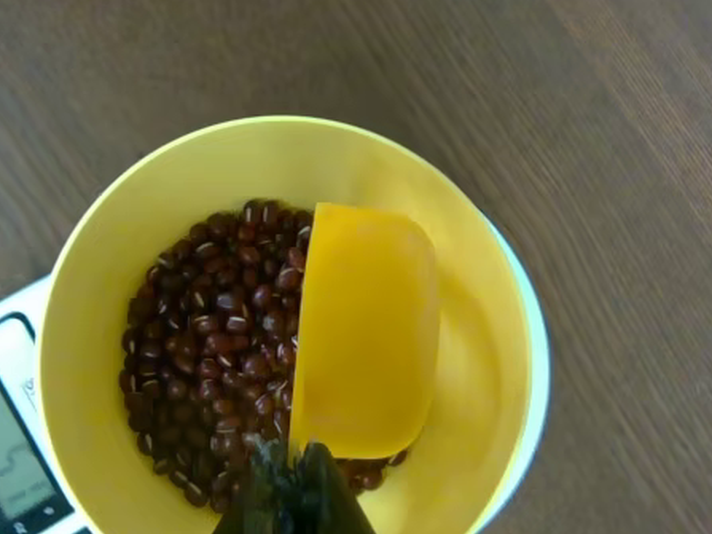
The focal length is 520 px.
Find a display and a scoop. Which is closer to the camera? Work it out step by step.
Display: pixel (10, 475), depth: about 16.8 cm
Scoop: pixel (371, 303), depth: about 11.1 cm
Depths: 11.1 < 16.8
Answer: scoop
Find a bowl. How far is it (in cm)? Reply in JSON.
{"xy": [300, 160], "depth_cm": 15.1}
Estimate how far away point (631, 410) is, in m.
0.225
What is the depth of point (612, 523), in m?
0.214
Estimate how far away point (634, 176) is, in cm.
24.7
